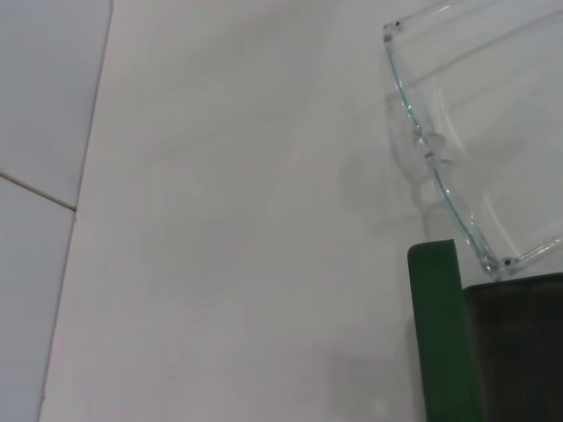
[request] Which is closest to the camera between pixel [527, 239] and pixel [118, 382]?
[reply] Pixel [527, 239] is closest.
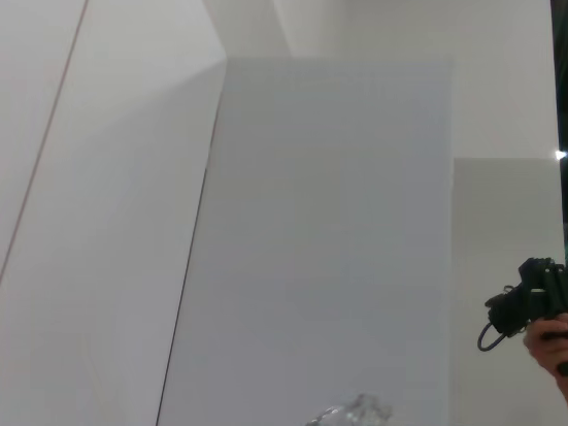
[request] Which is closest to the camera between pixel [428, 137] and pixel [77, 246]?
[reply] Pixel [77, 246] is closest.
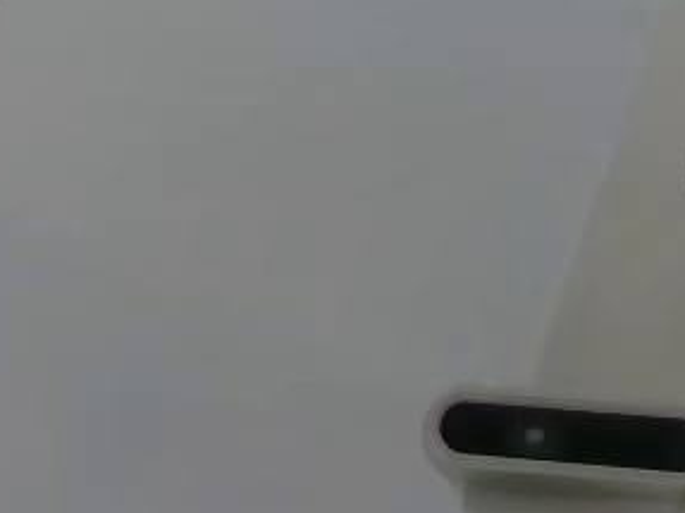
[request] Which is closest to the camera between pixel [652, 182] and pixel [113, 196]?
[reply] Pixel [113, 196] is closest.
